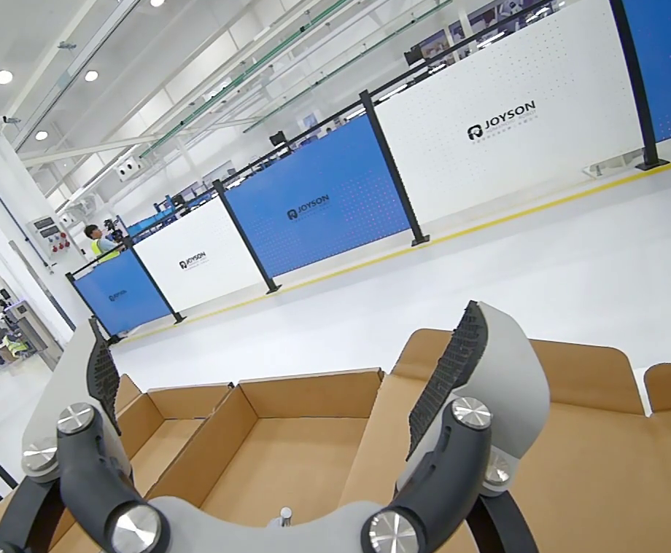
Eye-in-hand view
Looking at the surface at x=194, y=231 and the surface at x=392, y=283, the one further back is the surface at x=194, y=231.
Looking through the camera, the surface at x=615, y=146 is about 2.3 meters away.
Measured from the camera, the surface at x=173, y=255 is 3.0 meters away.
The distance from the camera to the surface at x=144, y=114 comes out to 4.6 meters.
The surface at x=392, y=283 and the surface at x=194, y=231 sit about 1.7 meters from each other.
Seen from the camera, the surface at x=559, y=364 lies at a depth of 0.3 meters.
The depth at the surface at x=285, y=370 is 1.8 meters.
